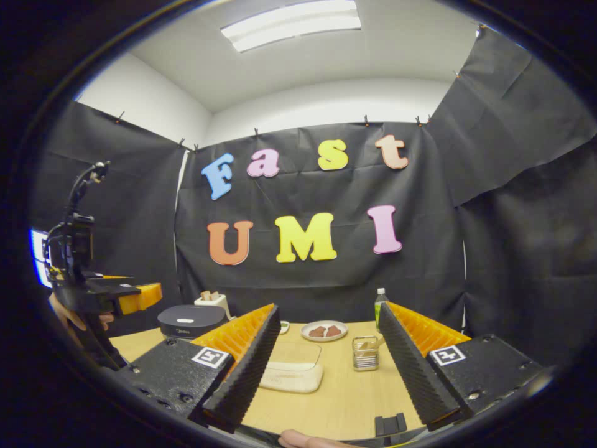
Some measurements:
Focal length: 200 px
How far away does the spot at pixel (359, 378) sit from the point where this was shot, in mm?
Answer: Roughly 361mm.
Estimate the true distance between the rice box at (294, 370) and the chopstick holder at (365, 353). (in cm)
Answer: Roughly 21.4cm in a straight line.
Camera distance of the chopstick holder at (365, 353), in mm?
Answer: Around 413mm.
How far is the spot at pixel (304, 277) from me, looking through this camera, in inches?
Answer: About 42.7in from the camera.
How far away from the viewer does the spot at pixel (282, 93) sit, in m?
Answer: It's 2.116m away.
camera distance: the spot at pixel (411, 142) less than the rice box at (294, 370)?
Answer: No.
